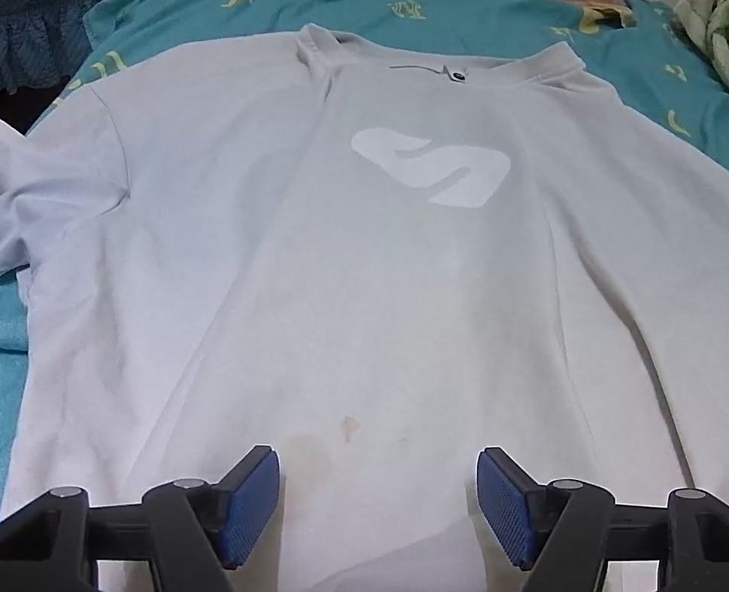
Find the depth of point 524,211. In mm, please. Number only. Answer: 298
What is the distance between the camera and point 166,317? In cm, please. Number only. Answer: 22.3
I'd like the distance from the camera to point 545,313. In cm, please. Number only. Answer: 24.8
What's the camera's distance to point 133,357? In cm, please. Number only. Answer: 20.5
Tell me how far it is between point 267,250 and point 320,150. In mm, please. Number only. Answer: 95
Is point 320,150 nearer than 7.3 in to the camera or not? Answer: No
